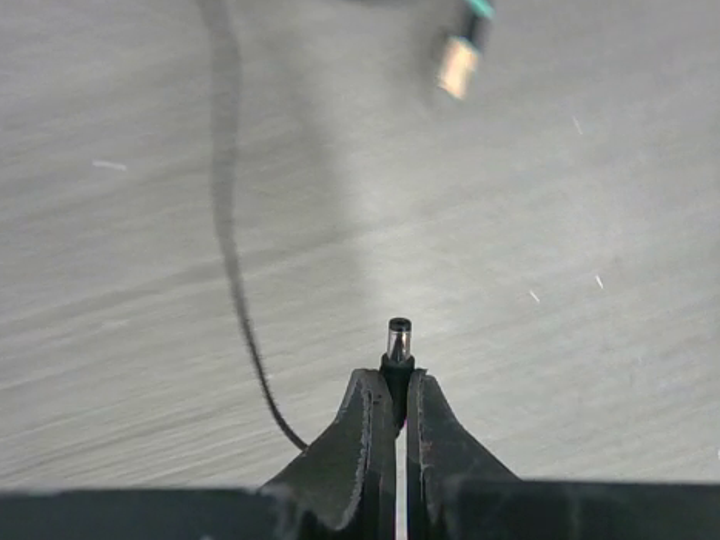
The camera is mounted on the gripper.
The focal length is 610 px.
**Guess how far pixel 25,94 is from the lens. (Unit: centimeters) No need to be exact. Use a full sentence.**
Relative to the camera, pixel 25,94 sits at a depth of 28 centimeters.

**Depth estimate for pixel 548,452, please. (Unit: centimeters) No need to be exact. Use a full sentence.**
Pixel 548,452 appears at a camera distance of 31 centimeters.

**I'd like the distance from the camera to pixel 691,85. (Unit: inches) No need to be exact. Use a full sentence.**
From the lens, pixel 691,85 is about 11 inches away.

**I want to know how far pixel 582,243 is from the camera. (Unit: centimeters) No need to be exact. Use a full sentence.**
The distance from the camera to pixel 582,243 is 29 centimeters.

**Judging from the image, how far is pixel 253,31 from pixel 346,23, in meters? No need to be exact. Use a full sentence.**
Pixel 346,23 lies at a distance from pixel 253,31 of about 0.04 meters.

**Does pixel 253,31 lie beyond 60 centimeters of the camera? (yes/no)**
No

